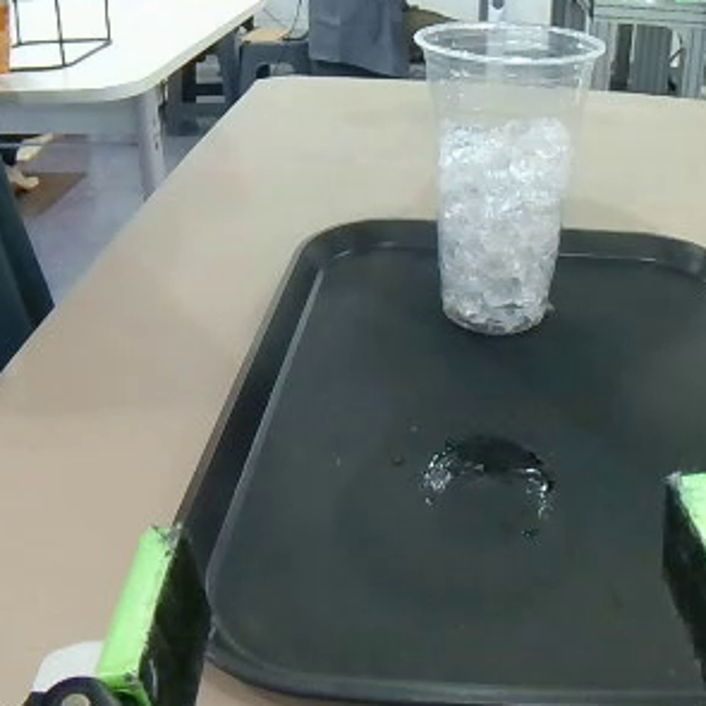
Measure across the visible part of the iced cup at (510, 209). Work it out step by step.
True size ≈ 16.2 cm
Edge pixels: (510, 25), (510, 333)
Size in pixels = 333 − 25 = 308 px
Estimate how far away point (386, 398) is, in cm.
39.8
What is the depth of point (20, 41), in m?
1.033
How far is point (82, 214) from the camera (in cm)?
275.6
